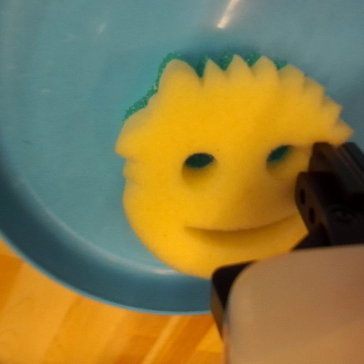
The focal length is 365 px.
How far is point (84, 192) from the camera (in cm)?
18.6
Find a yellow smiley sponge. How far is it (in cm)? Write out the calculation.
Position in the image: (230, 199)
Edge pixels: (174, 268), (269, 58)
Size in pixels = sqrt((269 - 174)^2 + (268 - 58)^2) = 230 px
Actual size: about 10.0 cm
Depth = focal length * actual size / size in pixels = 365 * 10.0 / 230 = 15.9 cm
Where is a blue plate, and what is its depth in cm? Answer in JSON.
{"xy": [45, 151], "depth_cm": 17.0}
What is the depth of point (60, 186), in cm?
18.0
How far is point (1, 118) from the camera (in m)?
0.157
